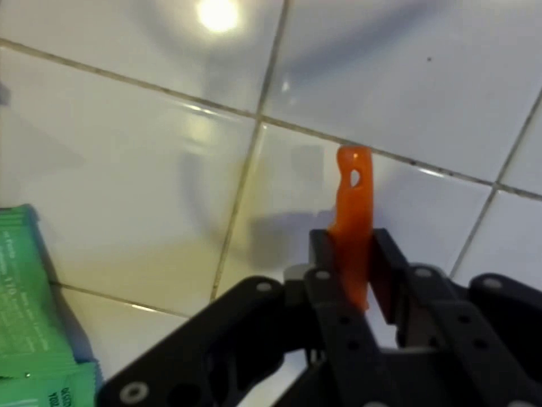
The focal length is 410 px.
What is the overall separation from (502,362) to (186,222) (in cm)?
14.6

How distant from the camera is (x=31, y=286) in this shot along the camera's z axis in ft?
0.665

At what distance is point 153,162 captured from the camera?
0.188m

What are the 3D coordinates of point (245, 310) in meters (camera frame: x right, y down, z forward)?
(-0.007, 0.028, 0.109)

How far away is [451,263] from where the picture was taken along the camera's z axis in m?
0.199

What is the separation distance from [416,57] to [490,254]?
0.328ft

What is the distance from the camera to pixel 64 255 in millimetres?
208

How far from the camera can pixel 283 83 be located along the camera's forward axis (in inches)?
6.76

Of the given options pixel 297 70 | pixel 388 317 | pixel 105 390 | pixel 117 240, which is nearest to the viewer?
pixel 105 390

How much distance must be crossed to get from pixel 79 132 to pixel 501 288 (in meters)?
0.173

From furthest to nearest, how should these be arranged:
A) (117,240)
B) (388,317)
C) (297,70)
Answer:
(117,240)
(297,70)
(388,317)

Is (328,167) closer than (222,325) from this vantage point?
No

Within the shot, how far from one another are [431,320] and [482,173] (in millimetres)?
107

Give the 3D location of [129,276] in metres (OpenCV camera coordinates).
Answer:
(-0.072, 0.037, 0.210)

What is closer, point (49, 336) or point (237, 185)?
point (237, 185)

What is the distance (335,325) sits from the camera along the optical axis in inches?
3.75

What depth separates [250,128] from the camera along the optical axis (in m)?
0.179

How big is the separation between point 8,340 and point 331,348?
19.4 cm

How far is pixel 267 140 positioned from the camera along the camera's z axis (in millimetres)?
181

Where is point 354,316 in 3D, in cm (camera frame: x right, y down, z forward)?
(2.0, 2.7, 9.8)

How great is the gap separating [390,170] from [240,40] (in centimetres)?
8.5

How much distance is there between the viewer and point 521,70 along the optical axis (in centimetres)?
16.6
